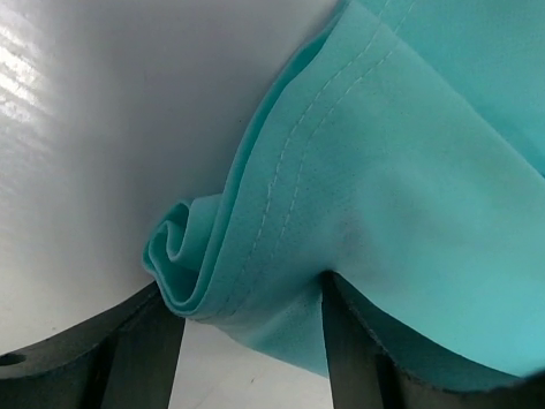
- Compared with the point at (378, 296), is the point at (144, 334) closer to the camera? Return a boolean.
- True
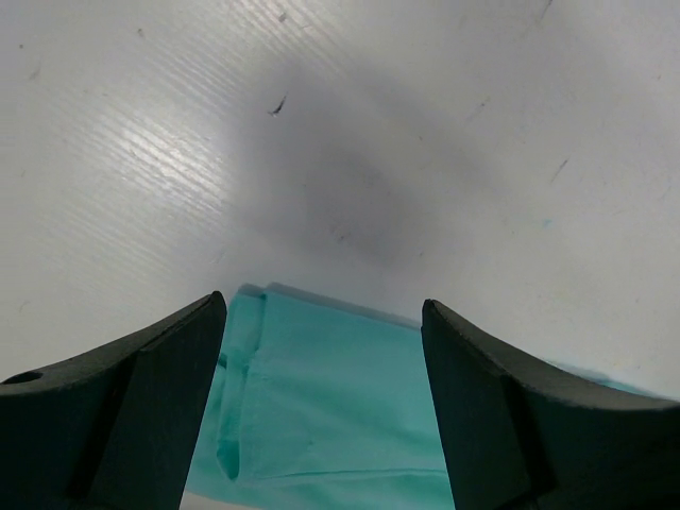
- Compared with the point at (204, 472), is the point at (166, 461) closer to the camera? Return a boolean.
- True
